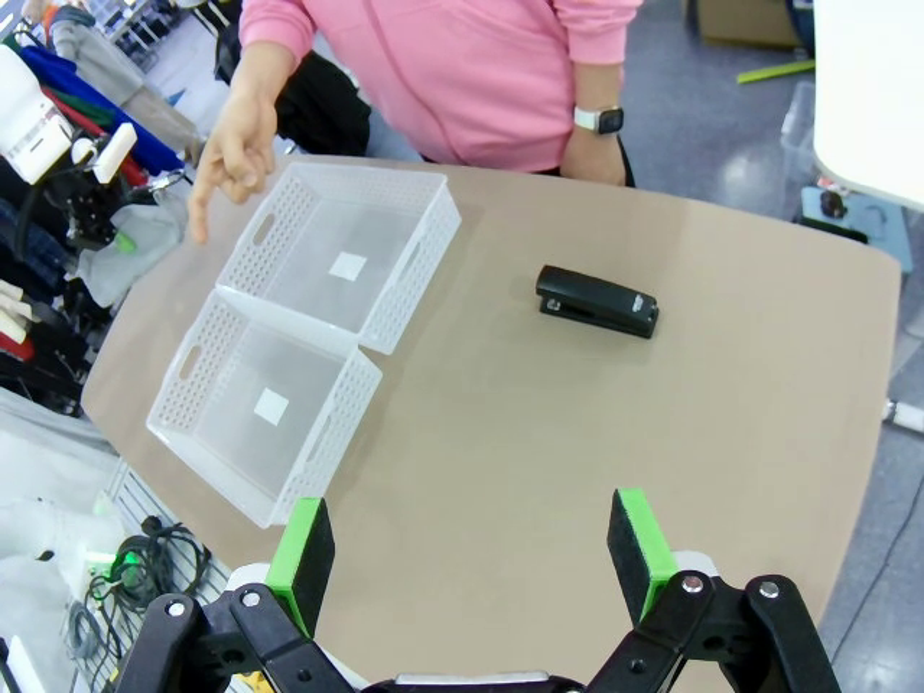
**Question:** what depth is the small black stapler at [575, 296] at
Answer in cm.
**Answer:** 47.5

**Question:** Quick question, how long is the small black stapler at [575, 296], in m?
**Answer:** 0.118

